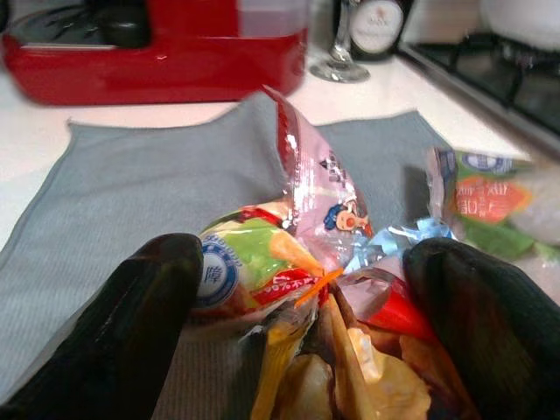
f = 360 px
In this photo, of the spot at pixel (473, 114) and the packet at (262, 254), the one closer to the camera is the packet at (262, 254).
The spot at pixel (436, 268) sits 9 centimeters from the camera.
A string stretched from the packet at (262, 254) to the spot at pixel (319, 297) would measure 2 centimeters.
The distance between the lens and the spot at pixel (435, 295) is 9 centimeters.
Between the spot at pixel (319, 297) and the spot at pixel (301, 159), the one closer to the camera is the spot at pixel (319, 297).
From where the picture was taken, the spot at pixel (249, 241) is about 10 centimeters away.
